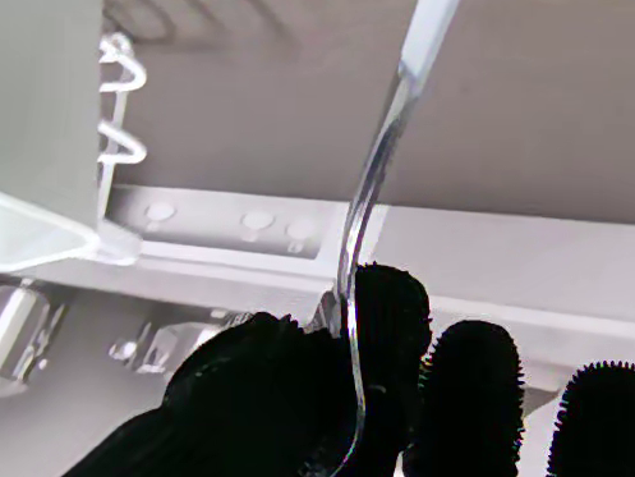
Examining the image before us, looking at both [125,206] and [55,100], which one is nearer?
[55,100]

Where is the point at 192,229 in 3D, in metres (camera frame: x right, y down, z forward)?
(-0.094, -0.004, 0.551)

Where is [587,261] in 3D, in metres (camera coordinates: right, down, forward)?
(0.152, 0.013, 0.383)

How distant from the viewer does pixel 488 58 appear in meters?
0.263

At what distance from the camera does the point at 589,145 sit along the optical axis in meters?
0.308

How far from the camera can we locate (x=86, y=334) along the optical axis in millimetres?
547

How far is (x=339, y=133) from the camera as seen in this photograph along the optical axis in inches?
14.69

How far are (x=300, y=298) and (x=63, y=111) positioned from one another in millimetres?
283

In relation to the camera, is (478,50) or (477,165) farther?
(477,165)

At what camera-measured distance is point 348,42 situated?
281 mm

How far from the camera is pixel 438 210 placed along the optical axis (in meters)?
0.449

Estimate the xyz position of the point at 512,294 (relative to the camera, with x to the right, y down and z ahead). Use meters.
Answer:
(0.113, 0.033, 0.395)

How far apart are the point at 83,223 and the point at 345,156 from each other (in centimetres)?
22.9

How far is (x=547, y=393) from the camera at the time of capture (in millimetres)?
359

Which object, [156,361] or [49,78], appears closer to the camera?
[49,78]

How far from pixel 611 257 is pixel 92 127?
28.6 centimetres

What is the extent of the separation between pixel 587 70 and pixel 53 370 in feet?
1.469

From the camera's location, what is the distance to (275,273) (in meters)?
0.487

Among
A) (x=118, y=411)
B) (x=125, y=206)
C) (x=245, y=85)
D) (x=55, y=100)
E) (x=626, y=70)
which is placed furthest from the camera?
(x=125, y=206)

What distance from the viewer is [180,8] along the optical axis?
0.958 ft

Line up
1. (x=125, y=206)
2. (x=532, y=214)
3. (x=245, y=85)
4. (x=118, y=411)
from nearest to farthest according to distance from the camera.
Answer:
(x=245, y=85), (x=532, y=214), (x=118, y=411), (x=125, y=206)

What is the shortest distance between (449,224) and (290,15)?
202 mm

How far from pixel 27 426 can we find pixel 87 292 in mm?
112
